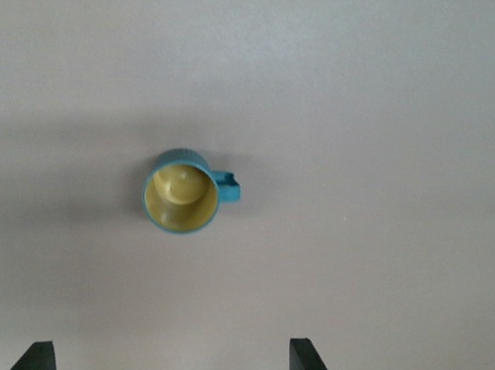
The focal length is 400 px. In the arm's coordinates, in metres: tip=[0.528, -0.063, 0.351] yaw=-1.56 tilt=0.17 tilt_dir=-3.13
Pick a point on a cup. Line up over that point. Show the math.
Cup: pixel (181, 191)
Going straight down, the gripper lands at: (187, 170)
Error right in the picture ≈ -0.007 m
Error up in the picture ≈ -0.027 m
Picture right, in the arm's axes = (cos(yaw), sin(yaw)) = (cos(-1.56), sin(-1.56)) = (0.011, -1.000)
Picture up, in the arm's axes = (-sin(yaw), cos(yaw)) = (1.000, 0.011)
Move = error right × picture right + error up × picture up = -0.007 × (0.011, -1.000) + (-0.027) × (1.000, 0.011) = (-0.027, 0.007) m
Target = tip + move = (0.528, -0.063) + (-0.027, 0.007) = (0.501, -0.056) m
Length of the move = √((-0.027)² + 0.007²) = 0.028 m
Already lined up (within 0.02 m)? 0.028 ≥ 0.02, so no
